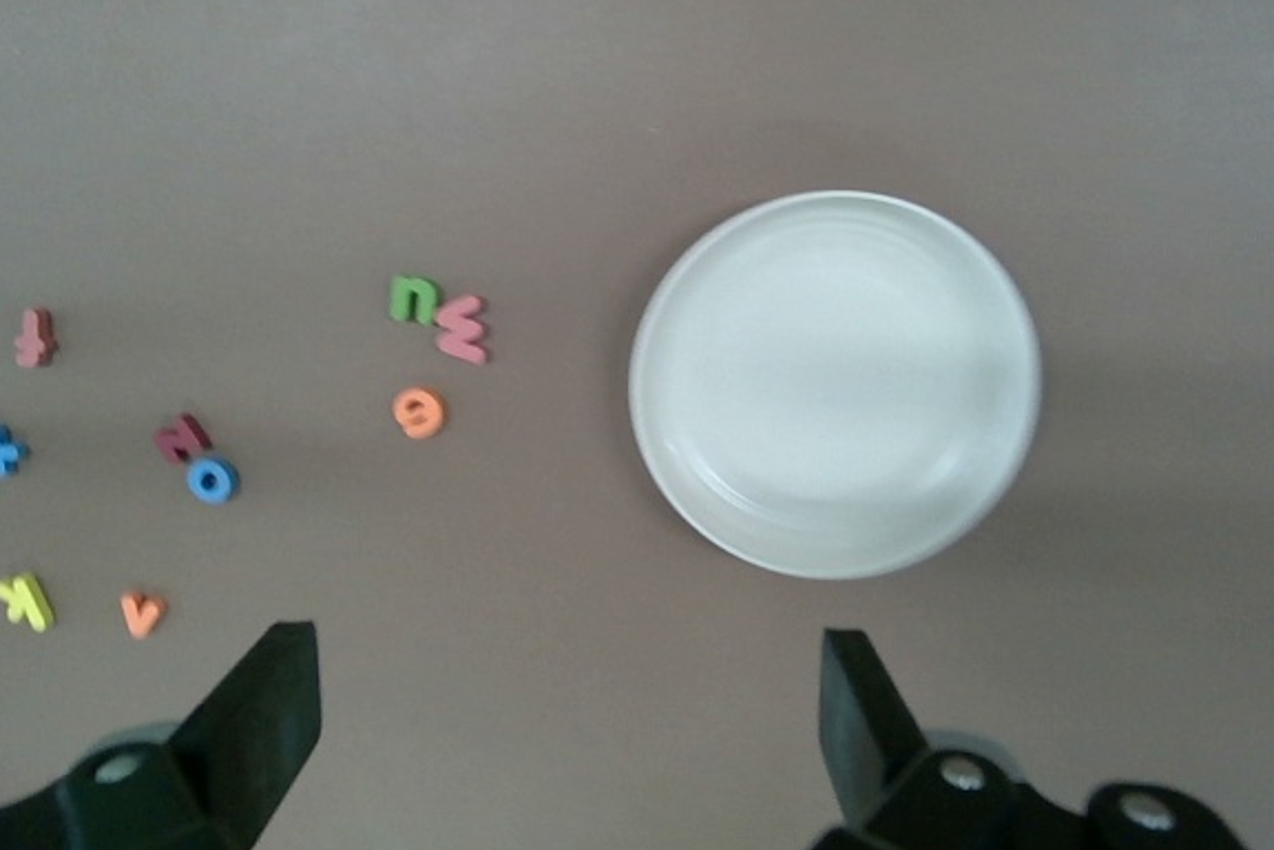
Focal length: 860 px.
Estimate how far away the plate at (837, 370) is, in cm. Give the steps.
Actual span ≈ 20.2 cm
Opposite edges: (631, 385), (1040, 385)
Span in the image = 1040 − 631 = 409 px
Depth = focal length × actual span / span in the image = 860 × 20.2 / 409 = 42.5 cm
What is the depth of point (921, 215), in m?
0.408
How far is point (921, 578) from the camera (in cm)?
46.7
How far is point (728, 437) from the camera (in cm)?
45.4
